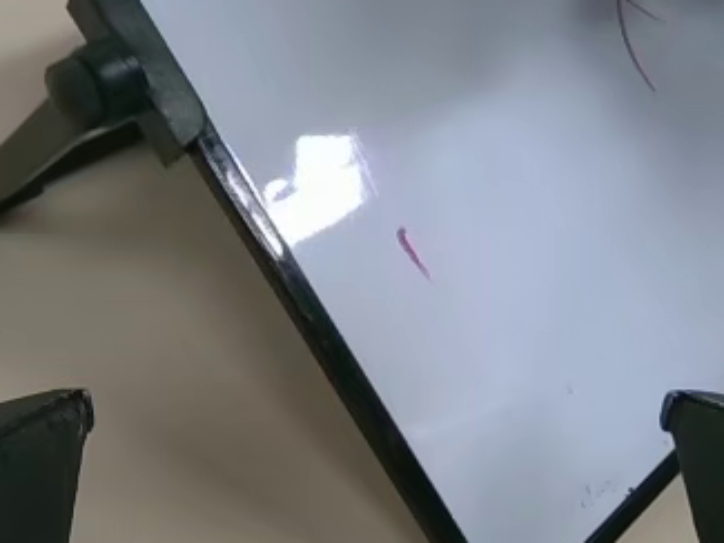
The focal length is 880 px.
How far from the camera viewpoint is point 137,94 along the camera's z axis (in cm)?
14.5

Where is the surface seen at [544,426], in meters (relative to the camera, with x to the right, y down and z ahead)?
(0.035, 0.030, 0.171)

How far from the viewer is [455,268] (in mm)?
172

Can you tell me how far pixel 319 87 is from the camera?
168 millimetres

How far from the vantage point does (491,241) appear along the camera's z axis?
178mm

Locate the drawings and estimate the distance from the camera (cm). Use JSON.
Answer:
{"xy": [629, 16], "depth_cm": 22.1}

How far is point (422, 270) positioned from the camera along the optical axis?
0.17 metres

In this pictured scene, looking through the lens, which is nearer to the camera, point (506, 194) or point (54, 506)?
point (54, 506)

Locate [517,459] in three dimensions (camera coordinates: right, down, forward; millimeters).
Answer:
(29, 36, 165)

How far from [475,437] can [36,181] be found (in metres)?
0.14

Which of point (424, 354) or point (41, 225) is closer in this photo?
point (424, 354)

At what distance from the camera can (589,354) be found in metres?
0.18

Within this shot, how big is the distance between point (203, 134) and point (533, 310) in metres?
0.07

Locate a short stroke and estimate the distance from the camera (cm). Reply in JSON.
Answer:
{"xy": [413, 254], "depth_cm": 16.7}

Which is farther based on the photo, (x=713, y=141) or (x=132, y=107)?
(x=713, y=141)

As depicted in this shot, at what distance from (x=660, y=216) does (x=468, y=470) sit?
83 mm

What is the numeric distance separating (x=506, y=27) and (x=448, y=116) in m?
0.03

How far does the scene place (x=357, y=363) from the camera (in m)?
0.15

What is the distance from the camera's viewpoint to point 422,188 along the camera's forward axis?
0.17m
